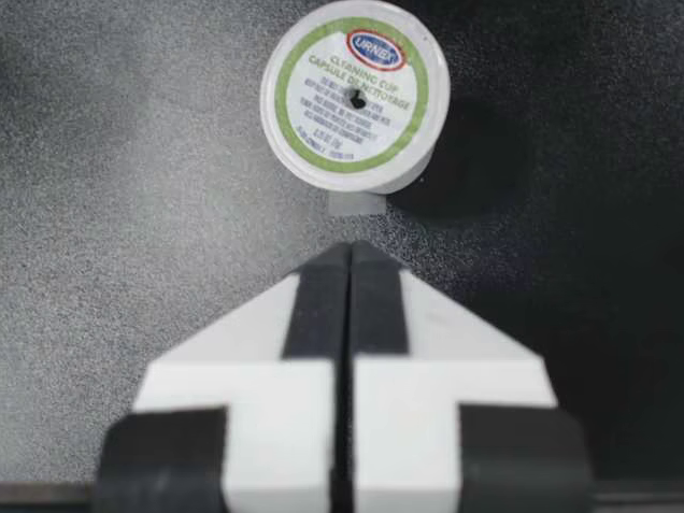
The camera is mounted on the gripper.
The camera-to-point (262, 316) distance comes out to 8.4 centimeters.
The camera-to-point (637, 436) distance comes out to 19.1 centimeters.
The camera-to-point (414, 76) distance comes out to 17.9 centimeters.
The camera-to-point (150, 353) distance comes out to 22.7 centimeters.
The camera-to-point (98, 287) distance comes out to 23.3 centimeters.
